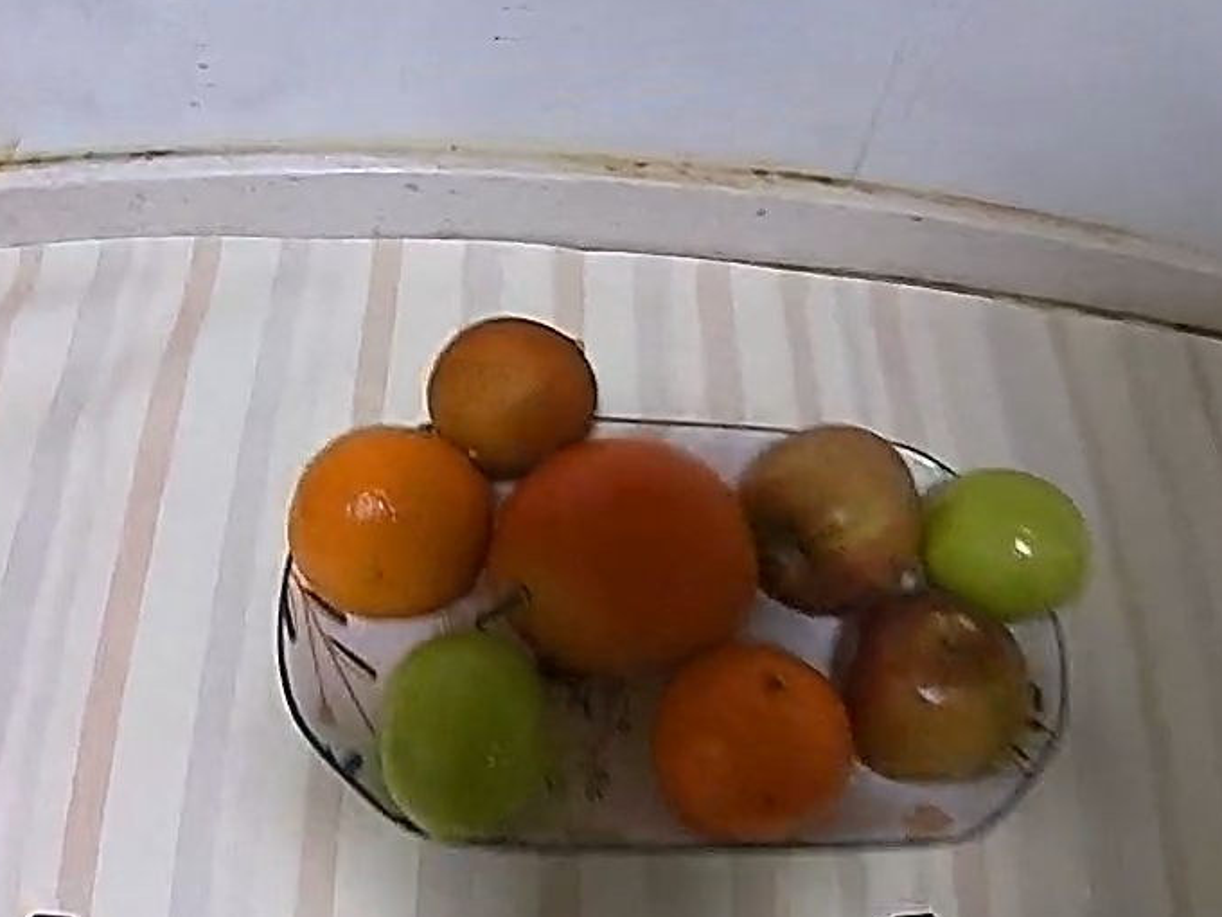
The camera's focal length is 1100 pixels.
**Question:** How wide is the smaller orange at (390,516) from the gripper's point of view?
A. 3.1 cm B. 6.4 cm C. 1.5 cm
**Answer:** B.

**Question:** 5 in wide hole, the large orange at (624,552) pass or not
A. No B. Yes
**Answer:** B.

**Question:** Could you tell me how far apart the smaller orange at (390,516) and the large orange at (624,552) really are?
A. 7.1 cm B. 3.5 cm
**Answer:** A.

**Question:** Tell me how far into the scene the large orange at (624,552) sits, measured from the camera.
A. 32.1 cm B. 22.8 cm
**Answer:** A.

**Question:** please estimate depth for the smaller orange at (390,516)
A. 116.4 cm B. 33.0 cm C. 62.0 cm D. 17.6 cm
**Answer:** B.

